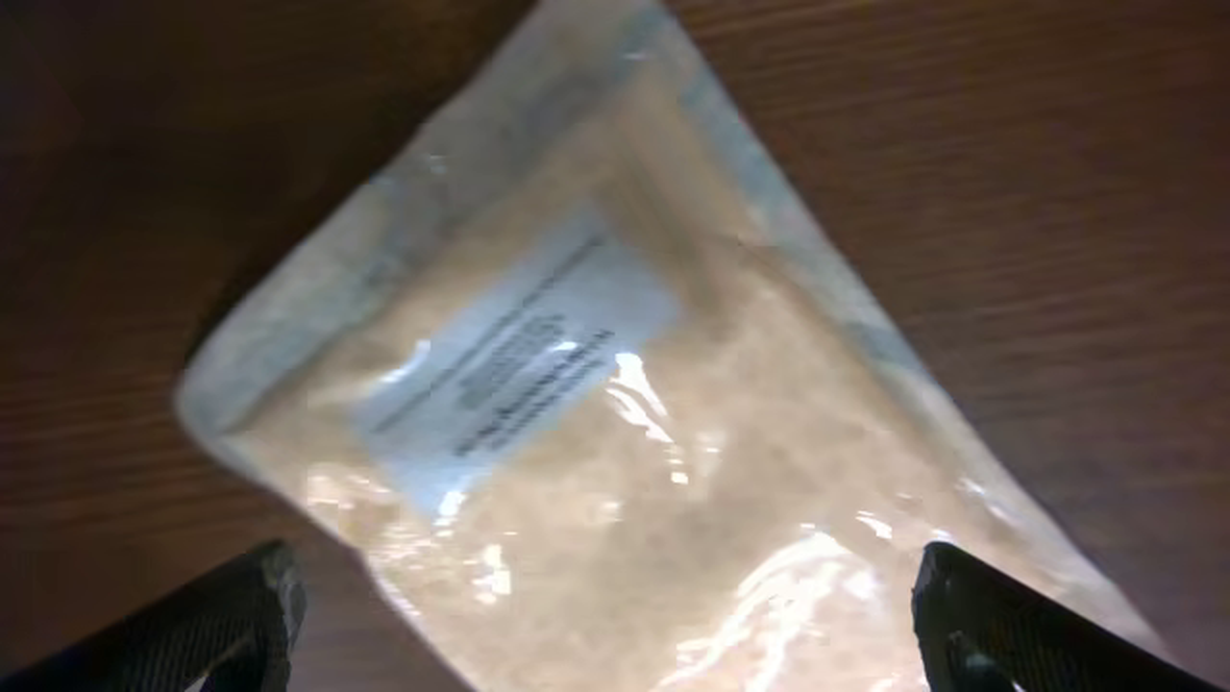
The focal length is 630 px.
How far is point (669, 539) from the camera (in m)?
0.156
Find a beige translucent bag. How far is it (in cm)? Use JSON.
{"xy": [565, 375], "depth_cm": 14.4}
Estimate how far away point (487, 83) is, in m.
0.149
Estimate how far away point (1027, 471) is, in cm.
15.8
